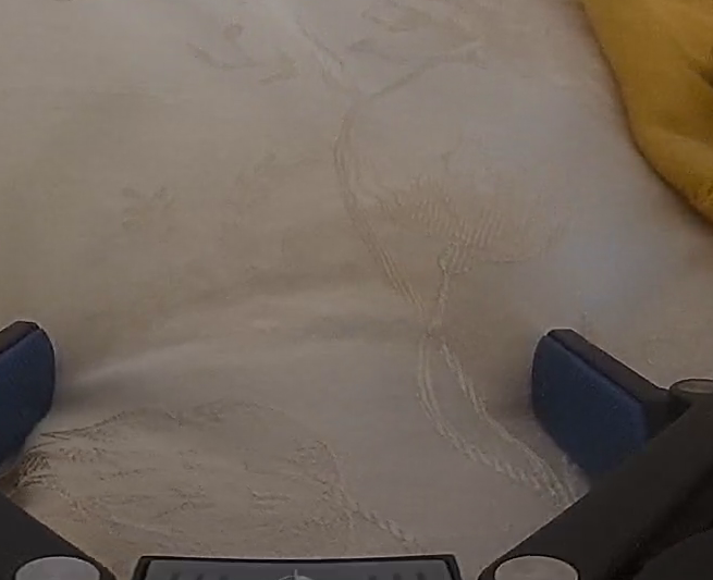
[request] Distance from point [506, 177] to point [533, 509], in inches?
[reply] About 3.3 in
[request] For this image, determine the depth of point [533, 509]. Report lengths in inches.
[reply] About 4.3 in
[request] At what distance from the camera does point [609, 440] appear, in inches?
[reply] About 4.1 in
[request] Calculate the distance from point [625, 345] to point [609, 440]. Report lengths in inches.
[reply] About 1.5 in
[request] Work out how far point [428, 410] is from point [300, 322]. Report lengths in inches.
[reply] About 1.0 in
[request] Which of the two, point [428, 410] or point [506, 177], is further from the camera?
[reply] Point [506, 177]
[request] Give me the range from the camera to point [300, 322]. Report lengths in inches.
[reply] About 4.9 in
